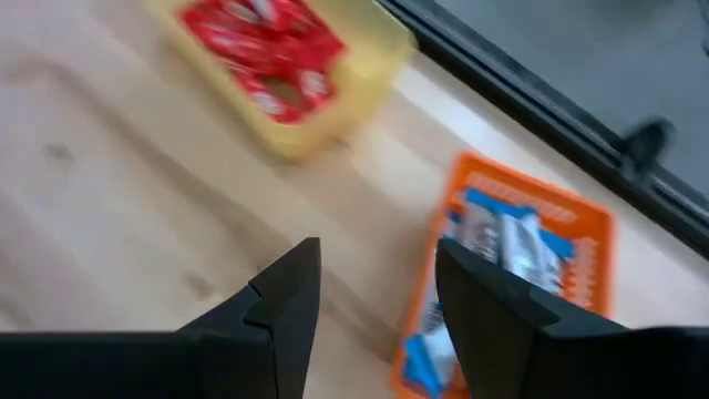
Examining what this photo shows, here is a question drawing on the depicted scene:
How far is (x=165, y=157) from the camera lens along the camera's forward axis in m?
0.266

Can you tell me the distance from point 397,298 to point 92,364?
23.2cm

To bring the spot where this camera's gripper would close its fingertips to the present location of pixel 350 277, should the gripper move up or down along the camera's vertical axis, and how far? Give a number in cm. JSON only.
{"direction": "down", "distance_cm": 3.8}

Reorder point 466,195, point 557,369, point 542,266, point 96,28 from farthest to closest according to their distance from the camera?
1. point 96,28
2. point 466,195
3. point 542,266
4. point 557,369

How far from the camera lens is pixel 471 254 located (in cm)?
9.4

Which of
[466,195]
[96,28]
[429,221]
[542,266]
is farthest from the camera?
[96,28]

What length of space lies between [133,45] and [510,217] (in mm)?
326

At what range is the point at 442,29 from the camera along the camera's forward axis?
1.086 feet

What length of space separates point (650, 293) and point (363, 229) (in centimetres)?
23.3

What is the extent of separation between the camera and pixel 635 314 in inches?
10.76

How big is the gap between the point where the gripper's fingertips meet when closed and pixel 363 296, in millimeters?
149

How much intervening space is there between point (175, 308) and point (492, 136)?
0.921ft

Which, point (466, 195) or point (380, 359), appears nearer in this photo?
point (380, 359)

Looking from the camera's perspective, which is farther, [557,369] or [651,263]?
[651,263]

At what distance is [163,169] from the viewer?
26.2cm

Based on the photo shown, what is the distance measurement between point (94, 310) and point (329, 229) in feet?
0.513

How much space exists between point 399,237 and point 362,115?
0.335ft

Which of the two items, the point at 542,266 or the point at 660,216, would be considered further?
the point at 660,216

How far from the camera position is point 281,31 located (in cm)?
29.0

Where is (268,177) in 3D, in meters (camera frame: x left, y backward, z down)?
(0.063, -0.272, -0.015)

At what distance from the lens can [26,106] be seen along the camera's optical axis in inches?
10.40

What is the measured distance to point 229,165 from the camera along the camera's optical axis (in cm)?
27.1

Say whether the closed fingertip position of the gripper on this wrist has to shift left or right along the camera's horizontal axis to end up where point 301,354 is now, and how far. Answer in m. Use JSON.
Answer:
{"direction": "left", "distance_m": 0.022}

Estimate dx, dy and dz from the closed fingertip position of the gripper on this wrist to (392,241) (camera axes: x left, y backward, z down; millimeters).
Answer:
(-19, -158, 14)

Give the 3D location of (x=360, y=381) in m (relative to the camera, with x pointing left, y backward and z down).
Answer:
(-0.005, -0.229, 0.118)

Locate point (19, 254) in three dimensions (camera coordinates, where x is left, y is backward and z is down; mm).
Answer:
(212, -227, 36)

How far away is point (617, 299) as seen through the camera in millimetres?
276
